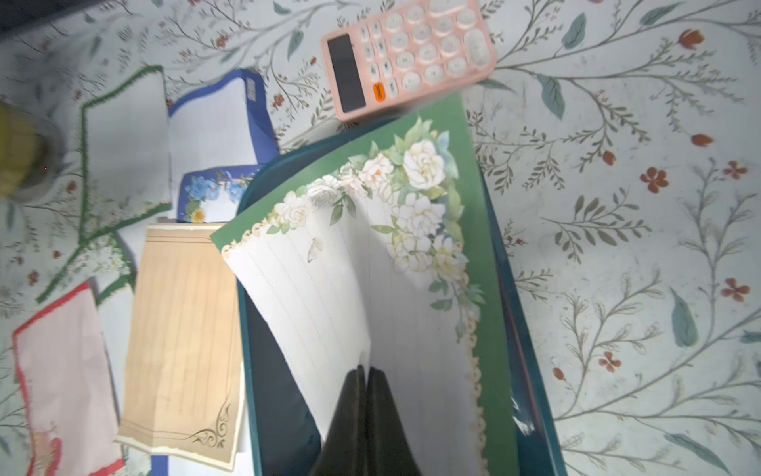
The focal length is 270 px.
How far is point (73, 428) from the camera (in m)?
0.26
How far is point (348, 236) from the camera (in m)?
0.12
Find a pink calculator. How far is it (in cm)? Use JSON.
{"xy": [418, 50], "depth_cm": 22.8}
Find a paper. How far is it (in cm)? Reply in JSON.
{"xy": [183, 385], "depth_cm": 23.9}
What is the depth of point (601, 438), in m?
0.18
